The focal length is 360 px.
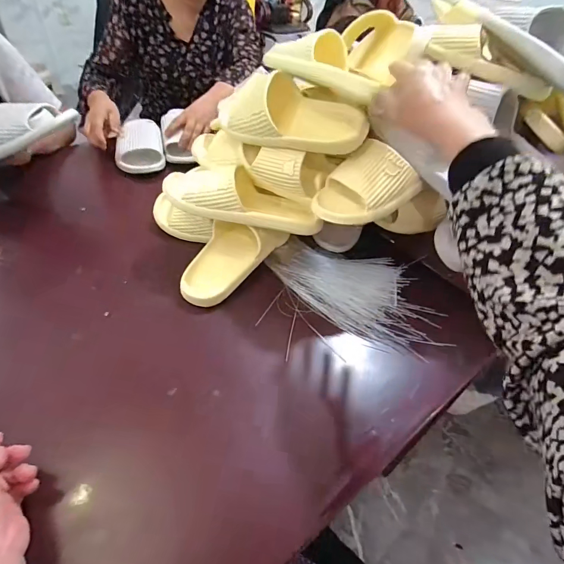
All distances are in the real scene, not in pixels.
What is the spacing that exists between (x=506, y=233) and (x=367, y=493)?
1.105 metres

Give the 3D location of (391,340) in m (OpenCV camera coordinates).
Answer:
(0.171, 0.090, 0.559)

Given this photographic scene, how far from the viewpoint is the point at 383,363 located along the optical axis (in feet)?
1.736

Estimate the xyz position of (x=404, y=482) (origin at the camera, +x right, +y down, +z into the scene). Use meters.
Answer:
(0.387, 0.630, 1.130)

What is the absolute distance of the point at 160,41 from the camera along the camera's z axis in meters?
1.084

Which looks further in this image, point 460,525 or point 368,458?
point 460,525

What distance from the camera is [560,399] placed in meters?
0.206

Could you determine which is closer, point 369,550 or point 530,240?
point 530,240

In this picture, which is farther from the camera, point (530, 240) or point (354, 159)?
point (354, 159)

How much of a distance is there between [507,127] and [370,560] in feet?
3.710

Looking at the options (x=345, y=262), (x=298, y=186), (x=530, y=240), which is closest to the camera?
(x=530, y=240)

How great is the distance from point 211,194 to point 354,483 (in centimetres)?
45.1

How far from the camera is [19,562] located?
30.5cm

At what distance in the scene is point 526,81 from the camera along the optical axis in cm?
56.1

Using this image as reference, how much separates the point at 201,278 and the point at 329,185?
25.7cm

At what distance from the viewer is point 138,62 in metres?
1.095

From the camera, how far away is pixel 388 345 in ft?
1.802

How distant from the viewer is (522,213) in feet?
0.908

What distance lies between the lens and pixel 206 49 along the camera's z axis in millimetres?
1117

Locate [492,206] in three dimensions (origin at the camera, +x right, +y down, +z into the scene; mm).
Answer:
(174, -62, 297)

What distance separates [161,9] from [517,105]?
1.008 meters

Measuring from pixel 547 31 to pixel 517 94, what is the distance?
82 mm

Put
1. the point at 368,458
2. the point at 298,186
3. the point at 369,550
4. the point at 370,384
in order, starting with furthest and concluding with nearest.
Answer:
the point at 369,550
the point at 298,186
the point at 370,384
the point at 368,458
